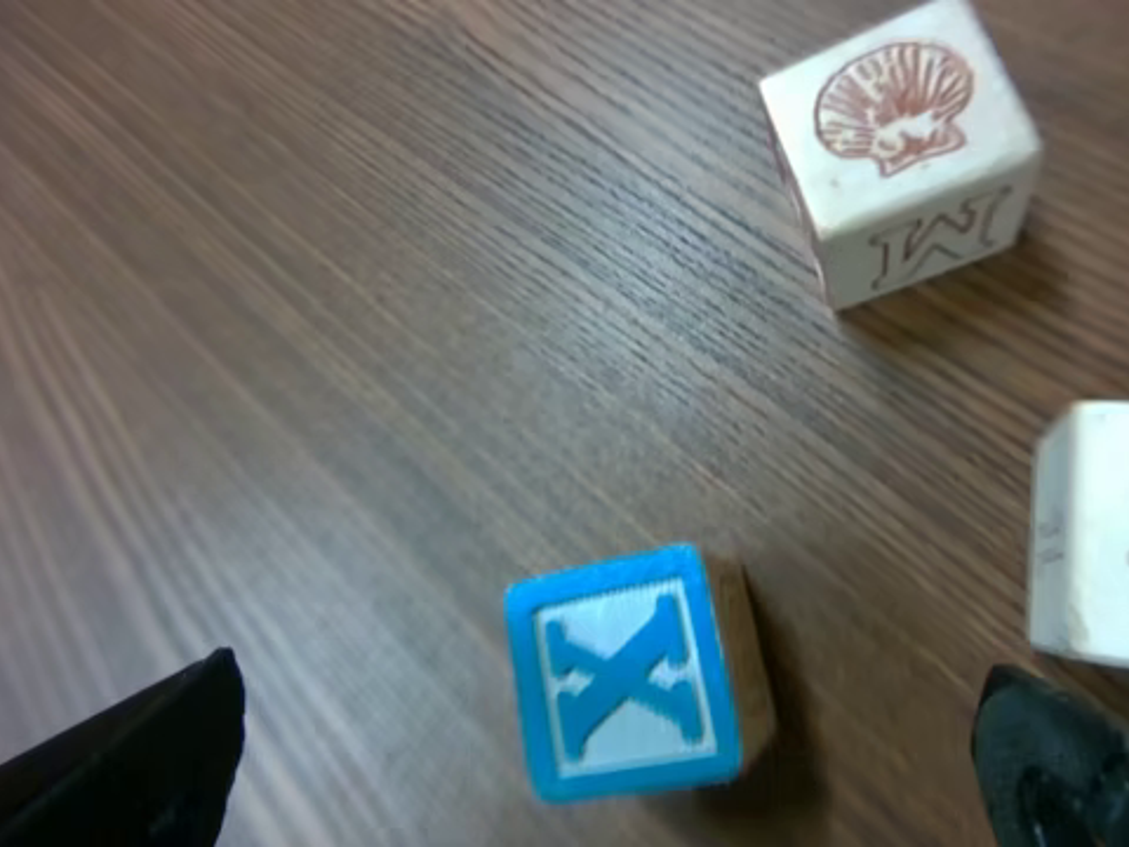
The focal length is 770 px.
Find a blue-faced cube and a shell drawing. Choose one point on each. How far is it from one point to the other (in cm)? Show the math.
Blue-faced cube: pixel (645, 702), depth ≈ 10.0 cm
Shell drawing: pixel (890, 104), depth ≈ 10.6 cm
Offset in the image plane ≈ 8.8 cm
Depth offset = 10.6 − 10.0 = 0.6 cm
Total distance = √(offset in the image plane² + depth offset²) = √(8.8² + 0.6²) = 8.8 cm
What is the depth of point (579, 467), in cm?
14.3
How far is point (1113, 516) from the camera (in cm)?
8.7
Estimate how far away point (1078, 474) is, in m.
0.09
